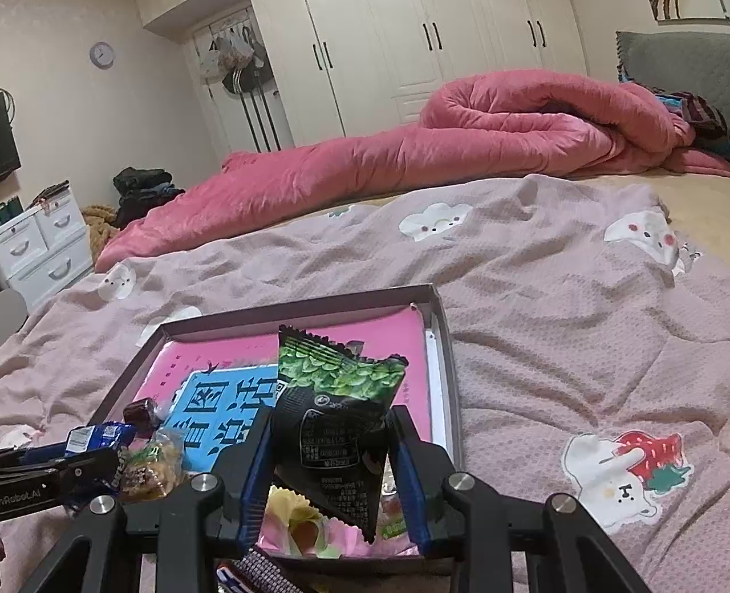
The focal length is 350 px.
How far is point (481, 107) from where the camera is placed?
32.29 inches

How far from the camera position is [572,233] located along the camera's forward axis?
0.356 metres

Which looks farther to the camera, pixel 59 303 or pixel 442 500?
pixel 59 303

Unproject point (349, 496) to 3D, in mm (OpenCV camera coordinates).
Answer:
(-4, 62, 97)

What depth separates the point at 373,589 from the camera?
12.8 centimetres

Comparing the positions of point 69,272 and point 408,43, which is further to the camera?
point 408,43

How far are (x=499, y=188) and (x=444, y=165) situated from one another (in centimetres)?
24.8

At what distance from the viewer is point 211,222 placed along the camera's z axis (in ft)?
2.234

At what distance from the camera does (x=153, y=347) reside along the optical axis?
0.333 m

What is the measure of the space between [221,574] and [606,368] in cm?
27.3

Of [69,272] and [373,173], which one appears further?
[69,272]

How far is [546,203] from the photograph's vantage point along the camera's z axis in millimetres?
437

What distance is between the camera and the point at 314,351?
117mm

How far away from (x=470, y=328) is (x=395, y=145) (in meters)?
0.540

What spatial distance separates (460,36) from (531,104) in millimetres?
1859

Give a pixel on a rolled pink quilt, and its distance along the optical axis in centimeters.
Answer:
(510, 137), 64.7 centimeters

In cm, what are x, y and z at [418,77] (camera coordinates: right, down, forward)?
(41.8, -158.1, 215.6)

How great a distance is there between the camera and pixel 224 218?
682 millimetres
